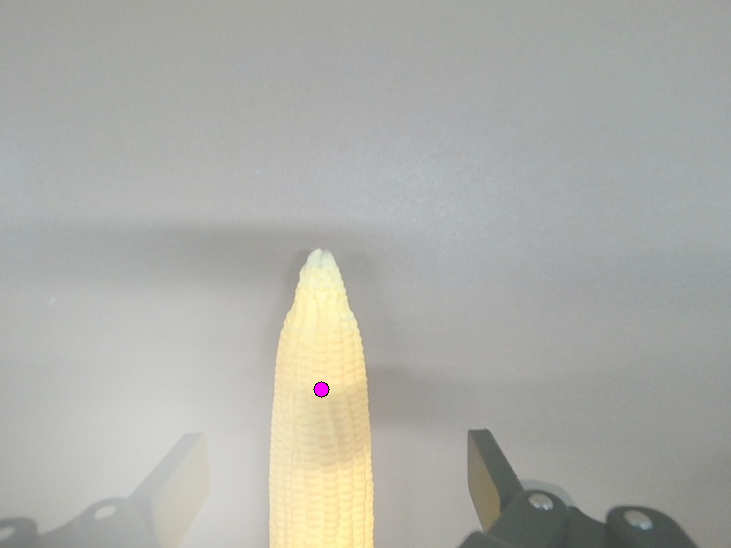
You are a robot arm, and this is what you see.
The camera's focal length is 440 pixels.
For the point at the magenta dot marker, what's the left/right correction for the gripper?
Approximately 0.9 cm to the left.

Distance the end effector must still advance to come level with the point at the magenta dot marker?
2.6 cm forward.

